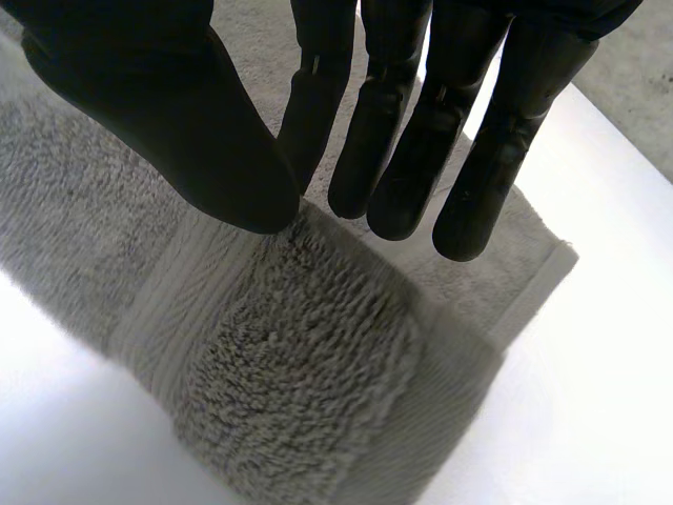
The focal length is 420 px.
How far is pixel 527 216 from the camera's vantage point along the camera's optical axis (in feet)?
1.10

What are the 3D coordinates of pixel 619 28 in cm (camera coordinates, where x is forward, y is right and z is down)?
(54.0, 37.8, -29.0)

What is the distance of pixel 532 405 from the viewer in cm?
23.7

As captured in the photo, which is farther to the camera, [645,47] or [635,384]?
[645,47]

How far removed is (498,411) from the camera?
8.87 inches

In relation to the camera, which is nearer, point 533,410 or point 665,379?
point 533,410

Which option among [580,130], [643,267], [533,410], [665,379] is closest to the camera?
[533,410]

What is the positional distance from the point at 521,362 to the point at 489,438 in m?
0.06

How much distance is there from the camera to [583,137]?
0.48 metres

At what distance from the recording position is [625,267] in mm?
361

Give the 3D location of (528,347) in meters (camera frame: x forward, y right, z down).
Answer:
(0.259, 0.123, 0.062)

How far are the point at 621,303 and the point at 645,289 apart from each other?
49mm

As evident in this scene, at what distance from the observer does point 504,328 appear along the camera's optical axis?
257 mm

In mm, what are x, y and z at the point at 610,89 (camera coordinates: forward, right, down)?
(567, 384, -220)

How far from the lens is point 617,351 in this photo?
0.964 feet

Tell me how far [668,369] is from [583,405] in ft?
0.37

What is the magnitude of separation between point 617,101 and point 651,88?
0.04m

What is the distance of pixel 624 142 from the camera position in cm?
53.8

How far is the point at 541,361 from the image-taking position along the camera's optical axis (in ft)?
0.84

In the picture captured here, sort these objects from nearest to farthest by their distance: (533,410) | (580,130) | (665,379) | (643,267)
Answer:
(533,410), (665,379), (643,267), (580,130)

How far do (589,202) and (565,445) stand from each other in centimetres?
25.8

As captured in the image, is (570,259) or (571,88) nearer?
(570,259)

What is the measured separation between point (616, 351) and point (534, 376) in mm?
93
